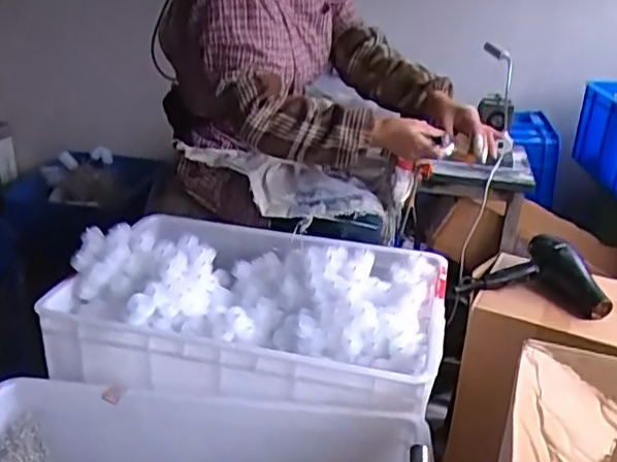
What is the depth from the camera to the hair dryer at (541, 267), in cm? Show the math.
Opposite edges: (458, 284), (611, 310)
Actual size across the line of sight: about 29.8 cm
Apparent size = sqrt((611 - 458)^2 + (310 - 284)^2) = 155 px
Focal length: about 650 px
Depth = focal length * actual size / apparent size = 650 * 29.8 / 155 = 125.0 cm
